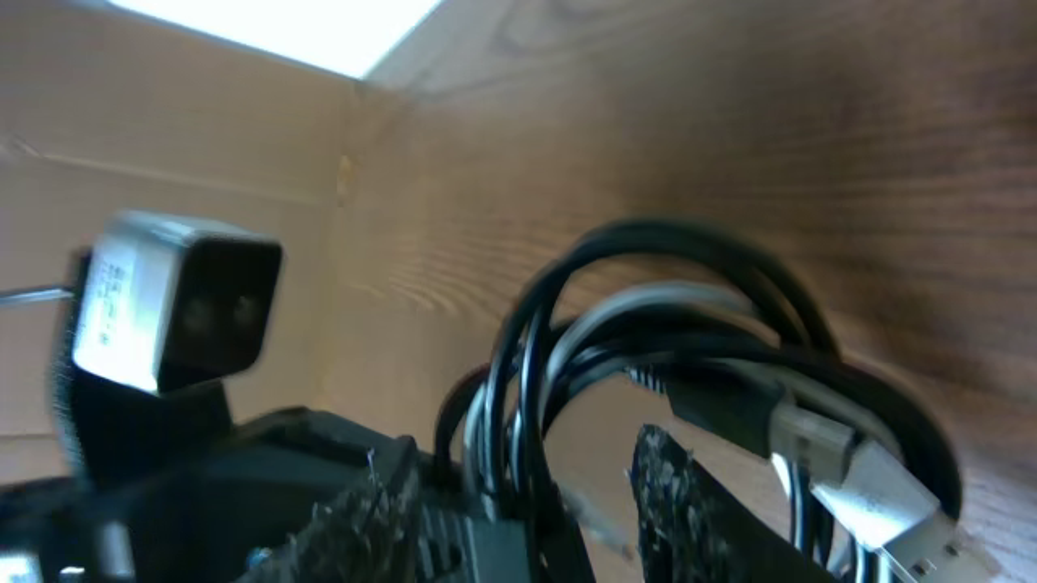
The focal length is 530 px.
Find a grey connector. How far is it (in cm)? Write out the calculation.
Position in the image: (880, 502)
Edge pixels: (879, 552), (934, 497)
Size in pixels = √((934 - 879)² + (552 - 497)²) = 78 px
Real size ≈ 1.8 cm
Depth = focal length · real size / size in pixels = 530 · 1.8 / 78 = 12.2 cm
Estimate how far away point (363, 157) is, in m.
0.81
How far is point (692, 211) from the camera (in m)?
0.27
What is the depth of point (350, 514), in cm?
6.6
